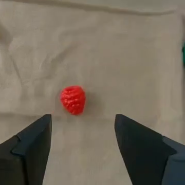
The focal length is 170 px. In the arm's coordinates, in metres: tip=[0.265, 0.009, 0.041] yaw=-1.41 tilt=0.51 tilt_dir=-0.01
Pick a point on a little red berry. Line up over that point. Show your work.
Little red berry: pixel (74, 100)
Spot straight below the gripper: (77, 122)
Gap right in the image ≈ -0.004 m
Gap up in the image ≈ 0.019 m
Image right, in the arm's axes = (cos(yaw), sin(yaw)) = (cos(-1.41), sin(-1.41)) = (0.160, -0.987)
Image up, in the arm's axes = (-sin(yaw), cos(yaw)) = (0.987, 0.160)
Move = gap right * image right + gap up * image up = -0.004 * (0.160, -0.987) + 0.019 * (0.987, 0.160) = (0.018, 0.007) m
Goal = tip + move = (0.265, 0.009) + (0.018, 0.007) = (0.283, 0.016) m
Length of the move = sqrt(0.018^2 + 0.007^2) = 0.019 m
Lined up before moving (within 0.02 m)? 0.019 < 0.02, so yes
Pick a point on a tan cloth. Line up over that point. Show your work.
Tan cloth: pixel (122, 61)
Spot straight below the gripper: (77, 122)
Gap right in the image ≈ 0.047 m
Gap up in the image ≈ 0.061 m
Image right, in the arm's axes = (cos(yaw), sin(yaw)) = (cos(-1.41), sin(-1.41)) = (0.160, -0.987)
Image up, in the arm's axes = (-sin(yaw), cos(yaw)) = (0.987, 0.160)
Move = gap right * image right + gap up * image up = 0.047 * (0.160, -0.987) + 0.061 * (0.987, 0.160) = (0.068, -0.037) m
Goal = tip + move = (0.265, 0.009) + (0.068, -0.037) = (0.333, -0.028) m
Length of the move = sqrt(0.068^2 + (-0.037)^2) = 0.077 m
Lined up before moving (within 0.02 m)? 0.077 >= 0.02, so no
